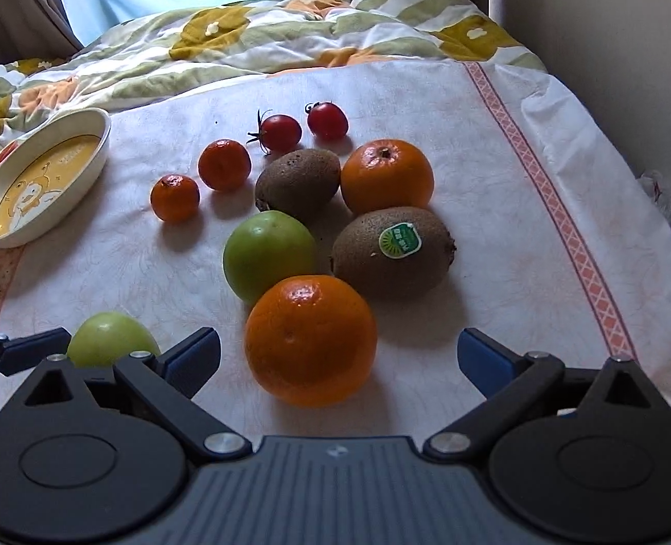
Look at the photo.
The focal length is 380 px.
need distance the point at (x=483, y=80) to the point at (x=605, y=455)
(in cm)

Approximately 37.1 centimetres

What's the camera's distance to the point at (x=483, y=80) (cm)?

Approximately 32.7 centimetres

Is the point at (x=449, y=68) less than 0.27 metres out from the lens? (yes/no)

No

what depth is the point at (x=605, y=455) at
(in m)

Approximately 0.047 metres

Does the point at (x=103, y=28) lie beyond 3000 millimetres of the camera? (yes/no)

No

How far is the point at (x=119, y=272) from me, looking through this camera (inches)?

Approximately 9.8 inches

